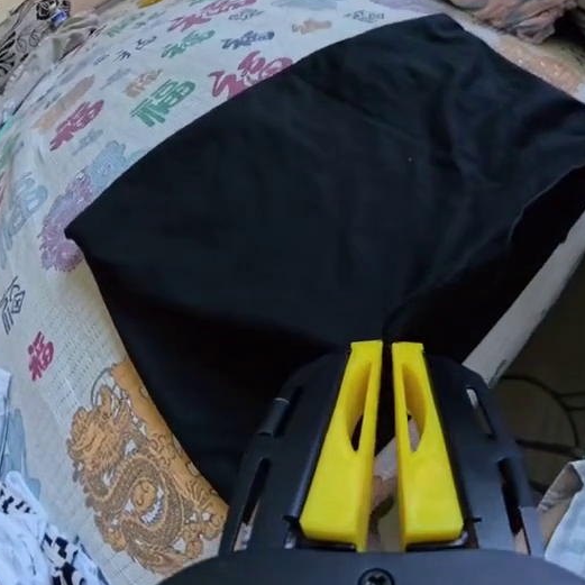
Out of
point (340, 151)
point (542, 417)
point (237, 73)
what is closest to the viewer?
point (340, 151)

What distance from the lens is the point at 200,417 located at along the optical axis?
0.751 feet

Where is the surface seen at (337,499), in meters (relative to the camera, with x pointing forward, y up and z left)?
(0.061, -0.046, -0.008)

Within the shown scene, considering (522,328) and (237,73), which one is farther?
(237,73)

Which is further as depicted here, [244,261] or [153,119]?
[153,119]

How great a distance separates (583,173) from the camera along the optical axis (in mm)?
236

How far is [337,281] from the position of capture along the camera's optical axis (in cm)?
24.0

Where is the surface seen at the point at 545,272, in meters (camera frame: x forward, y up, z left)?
(0.236, 0.028, -0.237)

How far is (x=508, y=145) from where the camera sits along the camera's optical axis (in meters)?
0.263

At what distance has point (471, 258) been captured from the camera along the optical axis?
227 millimetres

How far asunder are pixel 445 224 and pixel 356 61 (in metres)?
0.255

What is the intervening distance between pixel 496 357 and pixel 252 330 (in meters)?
0.208

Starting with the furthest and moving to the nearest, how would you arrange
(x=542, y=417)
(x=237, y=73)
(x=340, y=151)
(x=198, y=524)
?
1. (x=542, y=417)
2. (x=237, y=73)
3. (x=340, y=151)
4. (x=198, y=524)

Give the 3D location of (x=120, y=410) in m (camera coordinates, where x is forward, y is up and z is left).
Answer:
(0.256, -0.096, 0.160)

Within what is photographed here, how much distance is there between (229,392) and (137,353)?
93mm

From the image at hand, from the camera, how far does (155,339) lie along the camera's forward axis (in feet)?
0.845

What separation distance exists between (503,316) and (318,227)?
176 millimetres

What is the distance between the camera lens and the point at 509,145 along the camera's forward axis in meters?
0.262

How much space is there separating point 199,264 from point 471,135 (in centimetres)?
29.3

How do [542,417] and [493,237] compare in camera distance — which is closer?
[493,237]

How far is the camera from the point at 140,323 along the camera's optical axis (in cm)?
26.5

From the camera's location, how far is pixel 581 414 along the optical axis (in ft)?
1.741

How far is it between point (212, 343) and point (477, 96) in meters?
0.388
